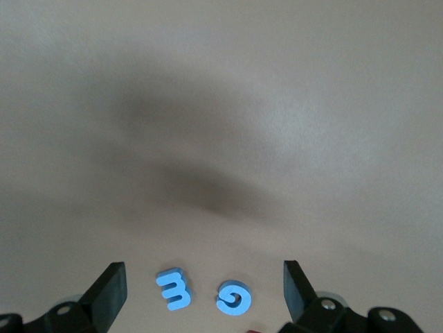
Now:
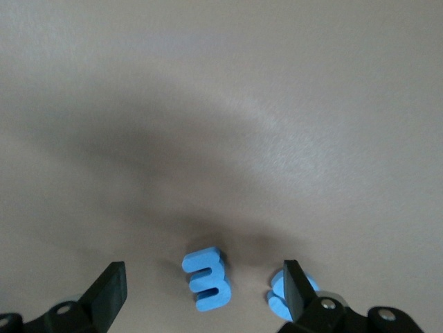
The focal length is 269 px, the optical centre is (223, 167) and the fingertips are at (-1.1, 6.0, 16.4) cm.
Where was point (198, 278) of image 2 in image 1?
[168, 289]
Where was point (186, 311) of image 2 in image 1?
[160, 310]
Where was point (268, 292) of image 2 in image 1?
[217, 296]
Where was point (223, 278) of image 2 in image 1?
[184, 289]
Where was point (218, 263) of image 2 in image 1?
[180, 280]
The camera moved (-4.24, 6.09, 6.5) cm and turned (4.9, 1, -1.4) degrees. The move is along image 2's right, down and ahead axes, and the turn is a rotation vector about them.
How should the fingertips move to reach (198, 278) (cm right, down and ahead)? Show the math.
Same point in image 1: (168, 289)
Lens distortion: small
Corrected for the turn = (168, 289) rotated by (-4.9, -1, 1.4) degrees = (157, 317)
Shift in x = 157 - 198 = -41 px
Pixels from centre = 157 - 223 = -66 px
Depth = (focal length * move right - pixels from centre * move ahead) / shift = (269 * (-4.24) - (-66) * 6.5) / (-41) = (-1140.56 - (-429)) / (-41) = -711.56 / (-41) = 17.4 cm
Right of the camera = (x - centre x) * depth / focal length = (198 - 223) * 17.4 / 269 = -1.6 cm
Down from the camera = (y - centre y) * depth / focal length = (278 - 167) * 17.4 / 269 = 7.2 cm
Offset = (right, down, depth) - fingertips = (-1.6, 7.2, 17.4) - (-1.1, 6.0, 16.4) = (-0.5, 1.2, 1.0) cm
Would the fingertips close on that exact spot? maybe
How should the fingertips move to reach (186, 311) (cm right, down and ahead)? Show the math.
Same point in image 1: (160, 310)
Lens distortion: small
Corrected for the turn = (160, 310) rotated by (-4.9, -1, 1.4) degrees = (148, 340)
Shift in x = 148 - 186 = -38 px
Pixels from centre = 148 - 223 = -75 px
Depth = (focal length * move right - pixels from centre * move ahead) / shift = (269 * (-4.24) - (-75) * 6.5) / (-38) = (-1140.56 - (-487.5)) / (-38) = -653.06 / (-38) = 17.2 cm
Right of the camera = (x - centre x) * depth / focal length = (186 - 223) * 17.2 / 269 = -2.4 cm
Down from the camera = (y - centre y) * depth / focal length = (311 - 167) * 17.2 / 269 = 9.2 cm
Offset = (right, down, depth) - fingertips = (-2.4, 9.2, 17.2) - (-1.1, 6.0, 16.4) = (-1.3, 3.2, 0.8) cm
Would the fingertips close on that exact spot? no
